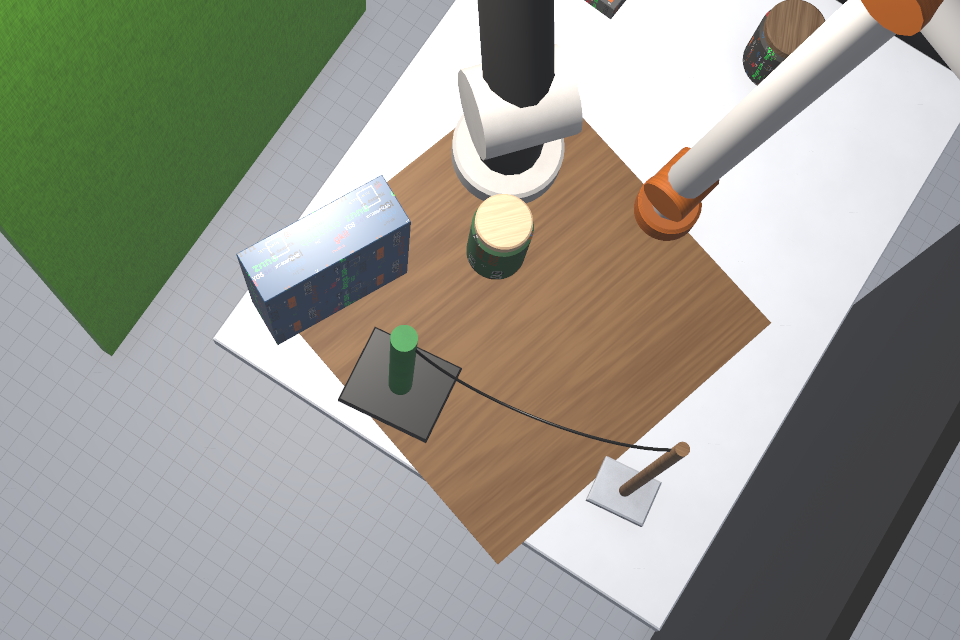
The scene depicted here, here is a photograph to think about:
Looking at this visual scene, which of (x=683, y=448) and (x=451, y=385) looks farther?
(x=451, y=385)

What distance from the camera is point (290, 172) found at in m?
2.554

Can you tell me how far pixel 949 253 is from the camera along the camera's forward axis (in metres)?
2.001

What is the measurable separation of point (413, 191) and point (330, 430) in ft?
2.916

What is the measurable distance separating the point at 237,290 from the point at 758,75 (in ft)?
3.701

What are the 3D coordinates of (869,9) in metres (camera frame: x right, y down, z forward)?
(0.275, -0.219, 1.019)

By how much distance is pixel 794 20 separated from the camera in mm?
1620

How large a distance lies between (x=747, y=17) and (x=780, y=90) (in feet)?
1.786

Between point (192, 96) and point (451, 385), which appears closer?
point (451, 385)

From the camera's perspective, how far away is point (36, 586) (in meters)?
2.359

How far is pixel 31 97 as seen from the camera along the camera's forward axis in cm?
160.6

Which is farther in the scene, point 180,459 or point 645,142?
point 180,459

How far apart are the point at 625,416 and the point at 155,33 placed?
76.7 centimetres

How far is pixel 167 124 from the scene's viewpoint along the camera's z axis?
2.046 m

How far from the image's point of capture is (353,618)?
2.382 meters

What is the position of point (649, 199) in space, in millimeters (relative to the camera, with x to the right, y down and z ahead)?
(186, -132, 1586)

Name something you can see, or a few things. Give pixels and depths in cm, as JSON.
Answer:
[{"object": "jar", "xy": [499, 236], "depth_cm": 151.7}]

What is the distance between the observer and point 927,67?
1.731 m
